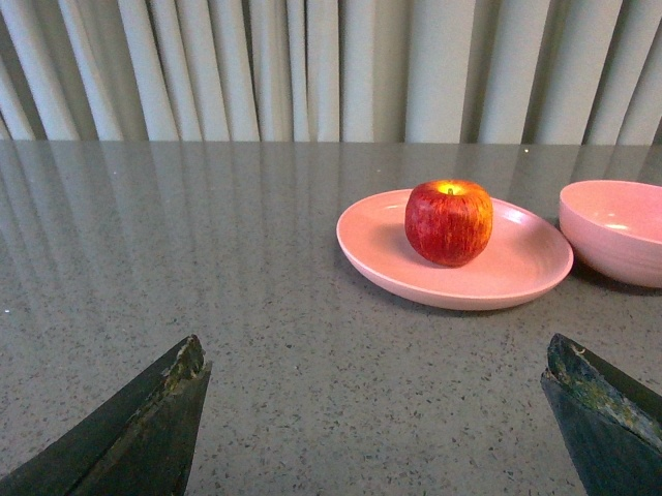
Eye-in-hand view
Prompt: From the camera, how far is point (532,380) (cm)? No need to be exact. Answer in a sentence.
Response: The camera sees point (532,380) at a depth of 25 centimetres.

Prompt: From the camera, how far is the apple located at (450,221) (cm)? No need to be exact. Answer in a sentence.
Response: The camera sees the apple located at (450,221) at a depth of 31 centimetres.

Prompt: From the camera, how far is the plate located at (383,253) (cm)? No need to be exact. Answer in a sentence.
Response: The camera sees the plate located at (383,253) at a depth of 37 centimetres.

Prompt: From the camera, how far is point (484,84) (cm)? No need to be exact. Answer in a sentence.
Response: The camera sees point (484,84) at a depth of 70 centimetres.

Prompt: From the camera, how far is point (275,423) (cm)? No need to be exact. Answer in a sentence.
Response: The camera sees point (275,423) at a depth of 22 centimetres.

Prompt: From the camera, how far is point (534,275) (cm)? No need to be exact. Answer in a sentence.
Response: The camera sees point (534,275) at a depth of 34 centimetres.

